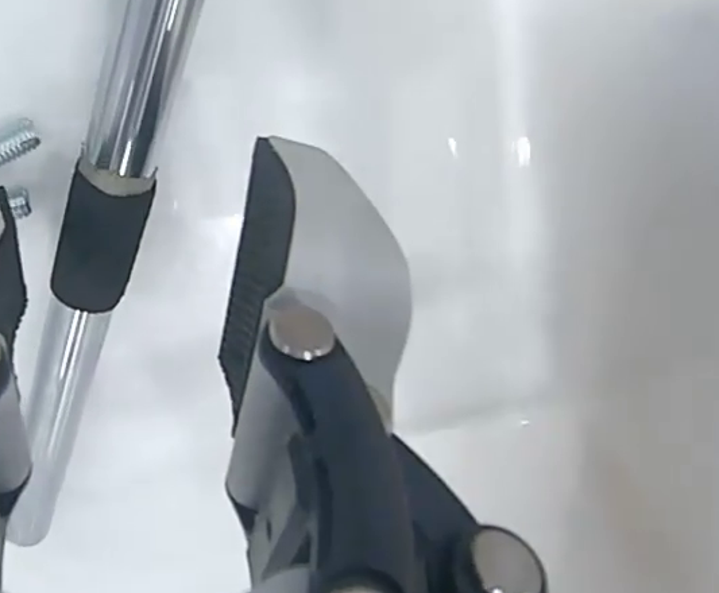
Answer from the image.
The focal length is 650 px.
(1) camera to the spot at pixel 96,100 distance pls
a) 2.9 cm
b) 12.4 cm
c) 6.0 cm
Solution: b)
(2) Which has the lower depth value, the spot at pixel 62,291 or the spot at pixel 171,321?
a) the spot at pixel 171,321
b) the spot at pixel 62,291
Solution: b)
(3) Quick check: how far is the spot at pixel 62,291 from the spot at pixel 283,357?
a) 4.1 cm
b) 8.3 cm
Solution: b)
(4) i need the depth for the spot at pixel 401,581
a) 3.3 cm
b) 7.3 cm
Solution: b)
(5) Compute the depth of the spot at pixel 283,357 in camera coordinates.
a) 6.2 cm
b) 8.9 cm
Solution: b)
